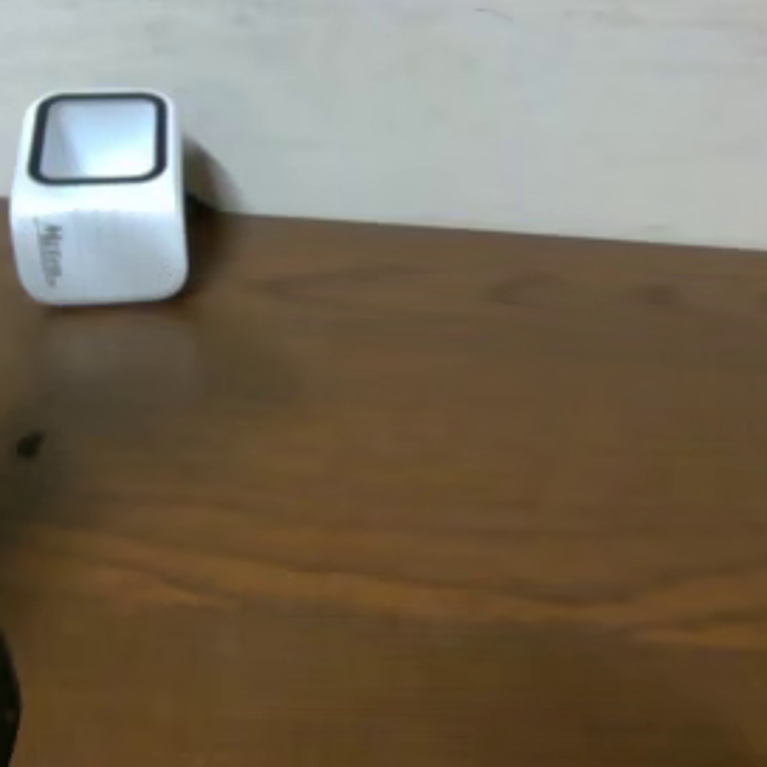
Q: If the scanner were shoved to the right across the picture, would it head toward the middle or the edge?
A) the edge B) the middle
A: B
Q: Suppose I mirror this picture across its horizontal axis. Would the scanner then appear on the left or right?
A) left B) right
A: A
